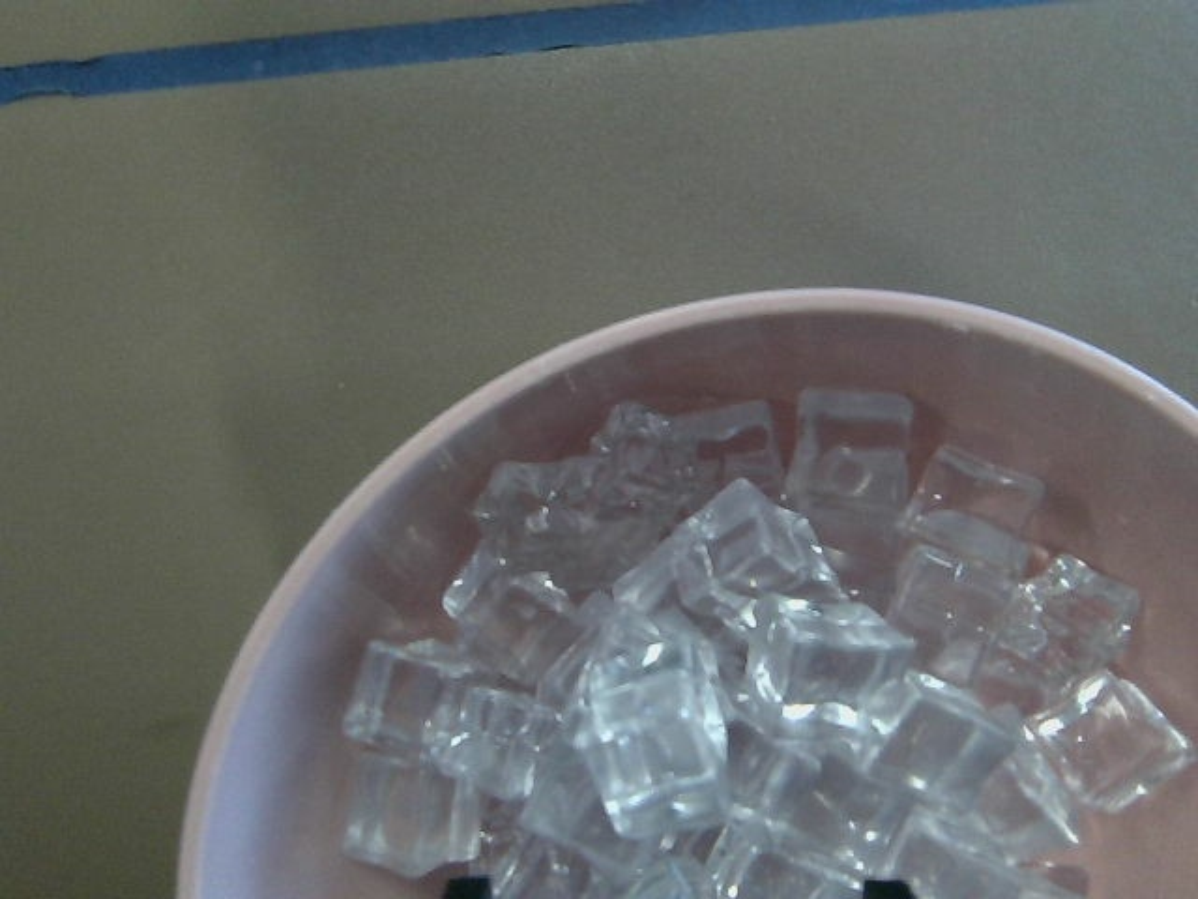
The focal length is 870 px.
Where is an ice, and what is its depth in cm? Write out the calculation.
Location: (1109, 740)
Edge pixels: (1074, 688), (1148, 792)
Size in the image = √((1148 − 1074)² + (792 − 688)²) = 128 px
Physical size ≈ 2.6 cm
Depth = focal length × physical size ÷ size in the image = 870 × 2.6 ÷ 128 = 17.7 cm
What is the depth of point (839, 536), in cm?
18.3
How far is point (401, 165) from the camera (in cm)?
22.6
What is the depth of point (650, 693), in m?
0.151
